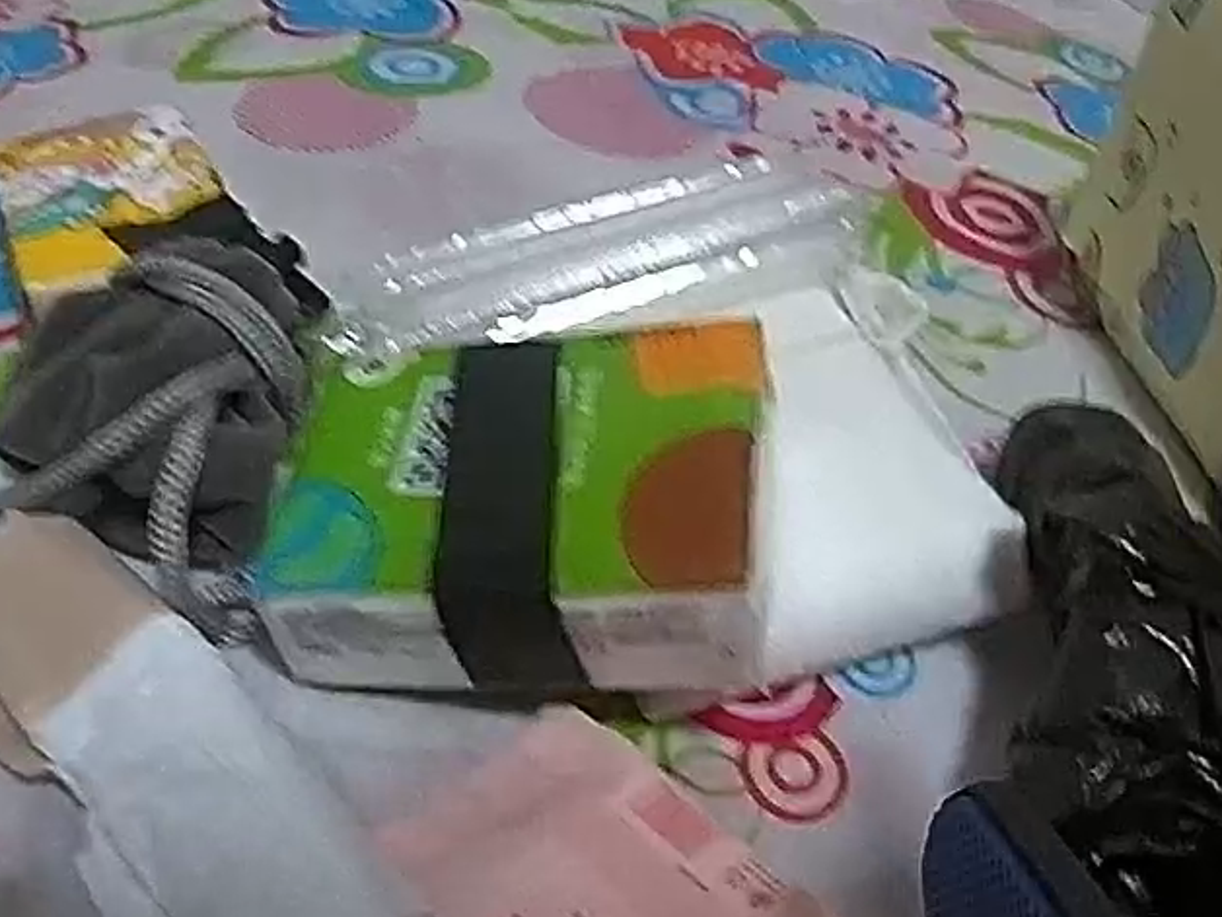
<question>Which side of the image centre has room free of the white roll at 236,869, left or right?</question>
<answer>right</answer>
<question>If the white roll at 236,869 is the target, which direction of camera turn would correct the aim, right or left?</question>
<answer>left</answer>
